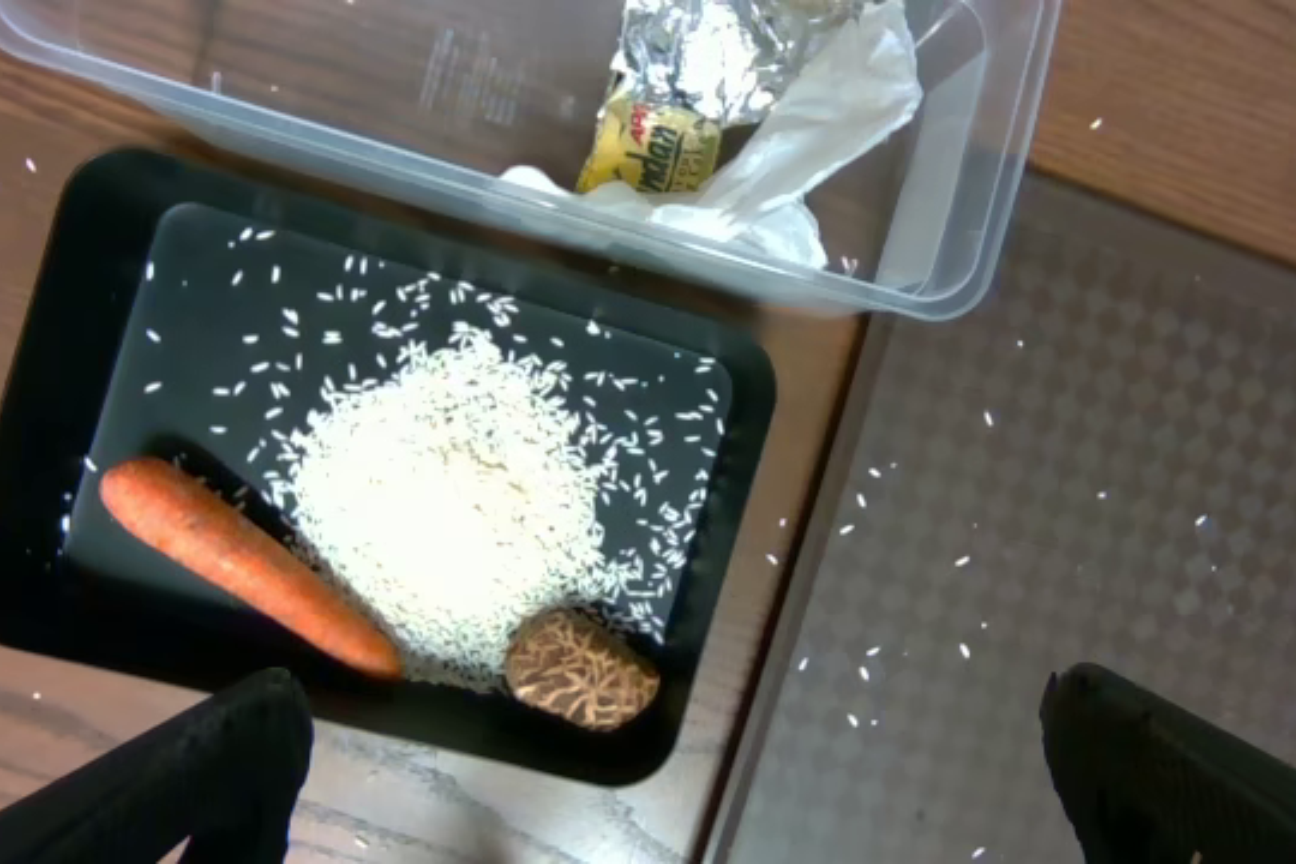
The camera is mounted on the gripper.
**Question:** Need depth of the carrot from the camera. In centimetres, please.
**Answer:** 29.8cm

**Question:** Need depth of the black tray from the camera. In centimetres, please.
**Answer:** 31.7cm

**Question:** How far would I have to move to get from the black tray seen at [68, 591] to the carrot seen at [181, 519] in a straight line, in centimetres?
**Answer:** 7.0cm

**Question:** What length does the carrot have, in centimetres?
**Answer:** 13.4cm

